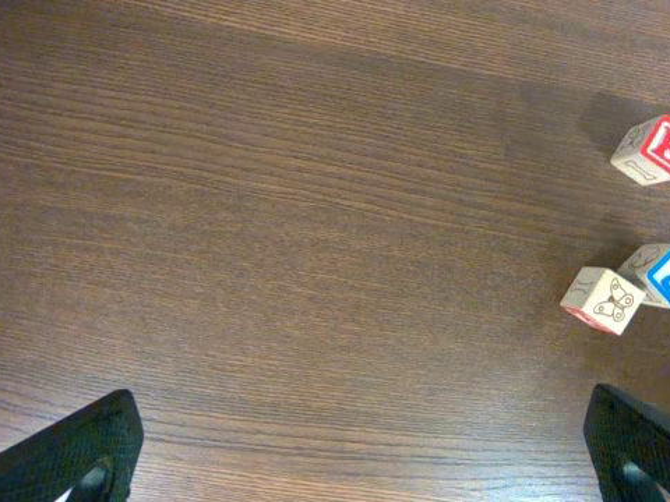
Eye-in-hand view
I'm checking: the spot at column 349, row 381 further than 30in from the camera?
nope
How far is the spot at column 80, row 151 from where the picture was taken (inches)? Digits only.
11.6
Estimate how far from the lens the spot at column 444, row 239 is. Measure in inches. Digits only.
11.5
